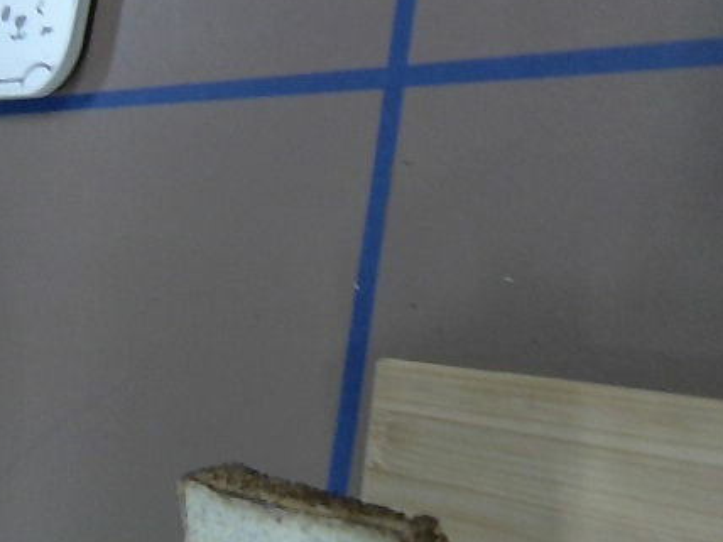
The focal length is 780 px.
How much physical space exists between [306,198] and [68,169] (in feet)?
0.56

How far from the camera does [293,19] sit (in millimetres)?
382

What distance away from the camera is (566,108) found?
0.30 metres

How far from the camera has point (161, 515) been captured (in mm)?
370

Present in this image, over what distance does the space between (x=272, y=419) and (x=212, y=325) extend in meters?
0.06

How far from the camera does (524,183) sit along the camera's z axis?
30.8 cm

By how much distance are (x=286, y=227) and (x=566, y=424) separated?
158 millimetres

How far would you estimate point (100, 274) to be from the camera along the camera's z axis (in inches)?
16.51

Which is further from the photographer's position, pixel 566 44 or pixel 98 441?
pixel 98 441

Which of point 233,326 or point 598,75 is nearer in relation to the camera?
point 598,75

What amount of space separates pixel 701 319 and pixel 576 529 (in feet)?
0.27

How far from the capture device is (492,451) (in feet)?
0.91

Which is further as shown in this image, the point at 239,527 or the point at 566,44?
the point at 566,44

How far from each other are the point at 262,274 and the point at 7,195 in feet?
0.69

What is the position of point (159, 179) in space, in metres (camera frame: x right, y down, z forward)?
(-0.107, -0.048, 0.409)

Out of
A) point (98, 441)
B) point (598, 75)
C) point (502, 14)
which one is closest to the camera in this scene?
point (598, 75)

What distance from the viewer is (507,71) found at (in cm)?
31.9

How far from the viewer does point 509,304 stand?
0.991 feet

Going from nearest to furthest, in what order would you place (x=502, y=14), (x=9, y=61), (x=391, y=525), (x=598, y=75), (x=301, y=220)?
1. (x=391, y=525)
2. (x=598, y=75)
3. (x=502, y=14)
4. (x=301, y=220)
5. (x=9, y=61)

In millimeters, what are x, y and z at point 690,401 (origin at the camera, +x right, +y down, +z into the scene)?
(103, 41, 250)

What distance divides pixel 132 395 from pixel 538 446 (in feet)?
0.70

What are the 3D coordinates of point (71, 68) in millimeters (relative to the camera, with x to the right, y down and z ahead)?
(-171, -120, 453)

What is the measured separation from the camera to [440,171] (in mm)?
327
